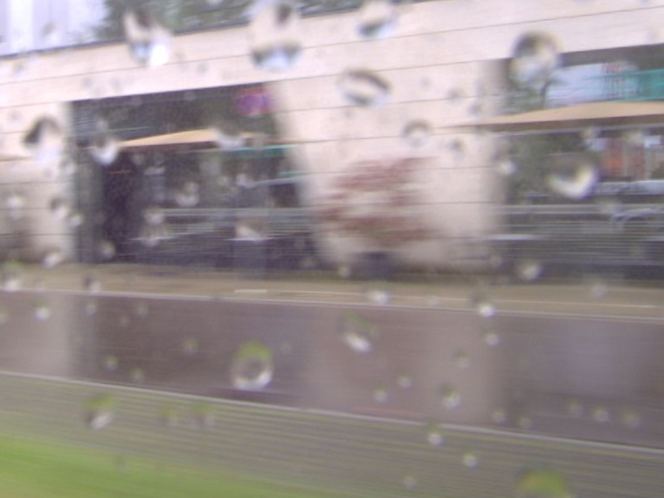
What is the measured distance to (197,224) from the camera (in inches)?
746

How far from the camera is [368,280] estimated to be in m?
15.3

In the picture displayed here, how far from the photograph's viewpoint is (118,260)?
65.3ft

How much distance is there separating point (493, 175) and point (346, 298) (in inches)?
162

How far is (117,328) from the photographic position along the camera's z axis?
1095 centimetres

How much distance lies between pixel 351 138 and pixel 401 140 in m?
0.98

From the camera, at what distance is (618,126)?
14511 millimetres

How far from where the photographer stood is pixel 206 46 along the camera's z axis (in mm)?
17948

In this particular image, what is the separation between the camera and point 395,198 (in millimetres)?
15075

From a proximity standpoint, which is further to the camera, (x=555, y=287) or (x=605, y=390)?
(x=555, y=287)

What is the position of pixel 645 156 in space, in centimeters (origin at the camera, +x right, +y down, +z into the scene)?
(503, -147, 1507)

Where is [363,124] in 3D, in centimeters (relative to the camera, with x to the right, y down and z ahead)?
(55, -230, 1671)

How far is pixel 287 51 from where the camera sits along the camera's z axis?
56.5 ft

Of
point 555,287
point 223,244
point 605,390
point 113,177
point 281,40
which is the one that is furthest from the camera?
point 113,177

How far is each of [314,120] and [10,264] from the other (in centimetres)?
838

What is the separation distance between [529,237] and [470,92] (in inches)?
106

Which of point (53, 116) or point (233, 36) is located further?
point (53, 116)

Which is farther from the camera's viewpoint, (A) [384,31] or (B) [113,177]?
(B) [113,177]

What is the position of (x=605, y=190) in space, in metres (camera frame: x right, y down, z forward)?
(4.07, -0.87, 13.89)

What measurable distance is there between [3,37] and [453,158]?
11863mm

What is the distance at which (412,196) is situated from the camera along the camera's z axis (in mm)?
15847

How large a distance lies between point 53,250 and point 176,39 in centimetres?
575

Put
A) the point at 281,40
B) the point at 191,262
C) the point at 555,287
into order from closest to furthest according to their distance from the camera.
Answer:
the point at 555,287, the point at 281,40, the point at 191,262
